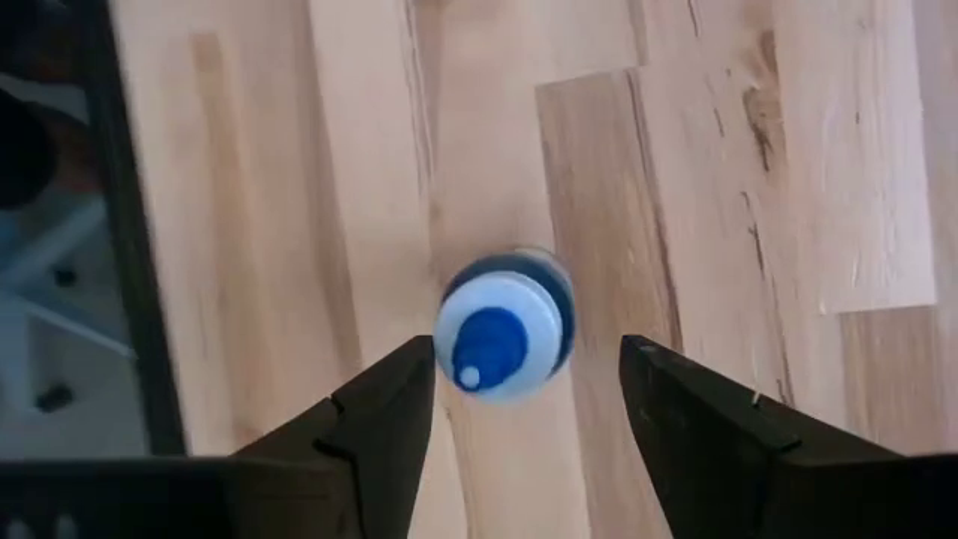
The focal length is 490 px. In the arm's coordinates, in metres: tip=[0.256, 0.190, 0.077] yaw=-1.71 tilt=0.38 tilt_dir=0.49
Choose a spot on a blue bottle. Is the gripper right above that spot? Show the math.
Blue bottle: at (503, 324)
Where the gripper would land: (529, 353)
Error right in the image ≈ -0.002 m
Error up in the image ≈ 0.010 m
Image right, in the arm's axes = (cos(yaw), sin(yaw)) = (cos(-1.71), sin(-1.71)) = (-0.139, -0.990)
Image up, in the arm's axes = (-sin(yaw), cos(yaw)) = (0.990, -0.139)
Move = error right · image right + error up · image up = -0.002 · (-0.139, -0.990) + 0.010 · (0.990, -0.139) = (0.010, 0.001) m
Goal = tip + move = (0.256, 0.190) + (0.010, 0.001) = (0.266, 0.191) m
Length of the move = √(0.010² + 0.001²) = 0.010 m
Lined up (within 0.02 m)? 0.010 < 0.02, so yes
